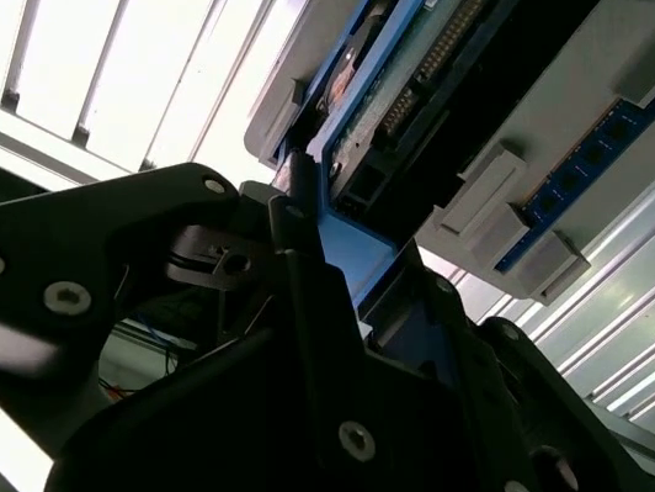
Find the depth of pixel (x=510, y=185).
~26.3 centimetres.
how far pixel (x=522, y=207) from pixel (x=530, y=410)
~19.1 centimetres.
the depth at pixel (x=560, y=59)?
~23.7 centimetres.
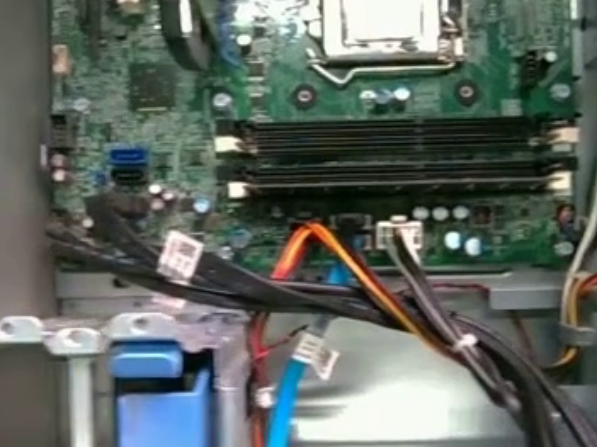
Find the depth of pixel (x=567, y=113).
~31.7 centimetres.
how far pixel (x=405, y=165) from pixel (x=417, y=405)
~11.8 centimetres.
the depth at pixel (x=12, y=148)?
~28.4 centimetres.
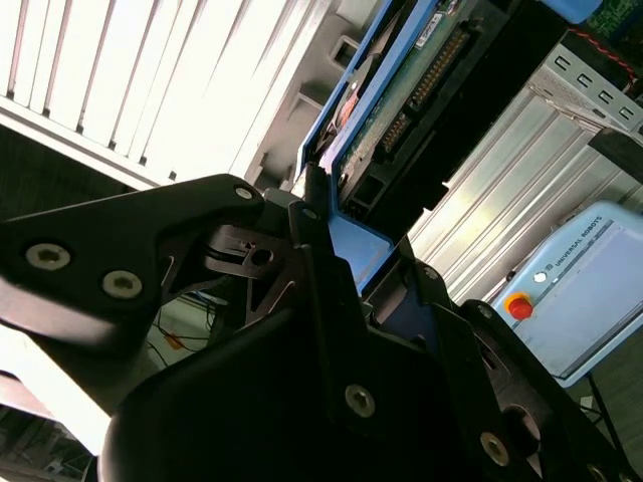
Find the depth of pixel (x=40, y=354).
~6.8 centimetres.
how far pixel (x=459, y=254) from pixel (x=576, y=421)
~47.8 centimetres.
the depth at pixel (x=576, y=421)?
~9.8 centimetres.
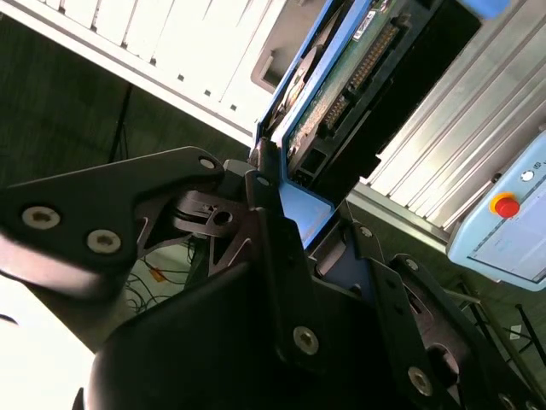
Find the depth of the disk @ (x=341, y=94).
~12.2 centimetres.
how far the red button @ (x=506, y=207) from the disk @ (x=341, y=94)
~47.1 centimetres.
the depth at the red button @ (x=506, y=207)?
~47.6 centimetres.
